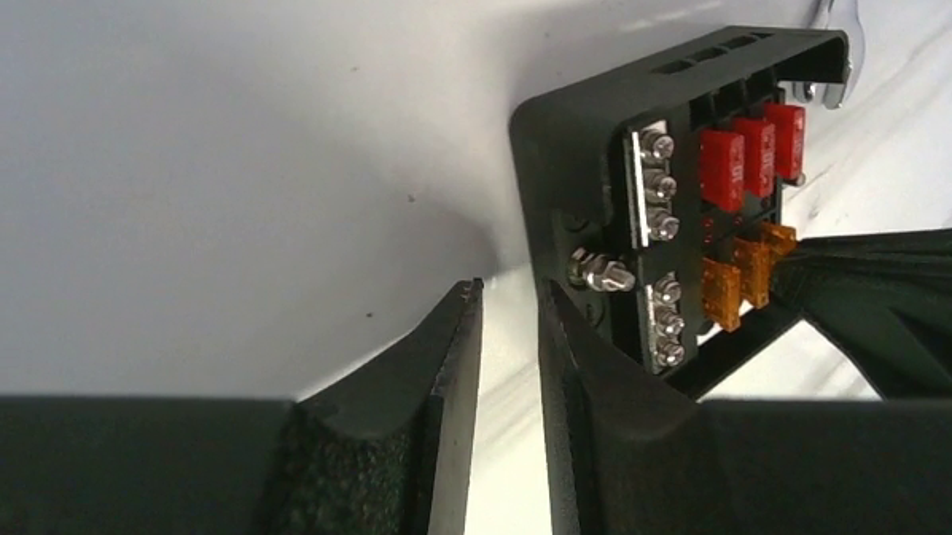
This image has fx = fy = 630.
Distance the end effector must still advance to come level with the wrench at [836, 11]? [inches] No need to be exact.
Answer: 4
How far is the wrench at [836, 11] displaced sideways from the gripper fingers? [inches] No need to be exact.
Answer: right by 4
